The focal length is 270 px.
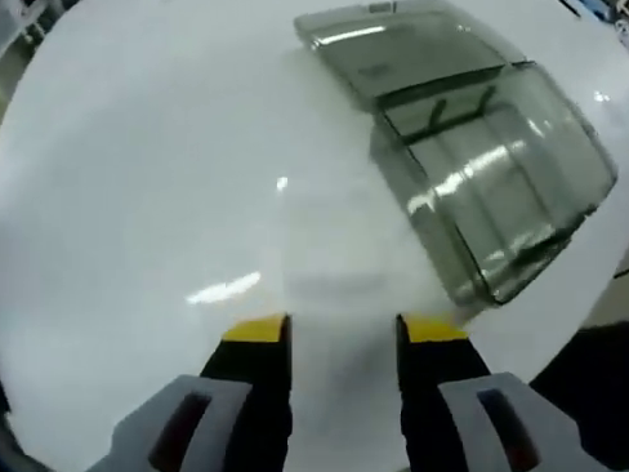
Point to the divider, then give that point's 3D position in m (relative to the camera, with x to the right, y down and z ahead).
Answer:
[487, 182], at (0.117, -0.033, 0.157)

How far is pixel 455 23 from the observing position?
0.573ft

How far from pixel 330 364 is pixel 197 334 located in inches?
3.08

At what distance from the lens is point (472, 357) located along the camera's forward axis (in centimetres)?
6.8

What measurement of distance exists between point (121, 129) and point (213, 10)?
18.3cm

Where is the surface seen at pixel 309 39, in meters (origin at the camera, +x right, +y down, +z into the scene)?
(-0.006, -0.142, 0.163)

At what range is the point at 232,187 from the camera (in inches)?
6.59

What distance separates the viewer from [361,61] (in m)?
0.16

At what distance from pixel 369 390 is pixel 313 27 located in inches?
9.91

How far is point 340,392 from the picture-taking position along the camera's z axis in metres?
0.13

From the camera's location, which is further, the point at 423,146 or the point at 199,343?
the point at 423,146

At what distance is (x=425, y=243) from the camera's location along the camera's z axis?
15.1cm

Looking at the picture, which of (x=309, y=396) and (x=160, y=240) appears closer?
(x=309, y=396)

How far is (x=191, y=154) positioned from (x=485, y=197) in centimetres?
20.5

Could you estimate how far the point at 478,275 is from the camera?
0.329 ft

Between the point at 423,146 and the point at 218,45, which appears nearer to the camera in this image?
the point at 423,146

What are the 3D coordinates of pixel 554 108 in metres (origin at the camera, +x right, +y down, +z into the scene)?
(0.189, -0.093, 0.135)

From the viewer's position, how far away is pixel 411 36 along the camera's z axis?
17.6 cm

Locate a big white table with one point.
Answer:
(150, 156)
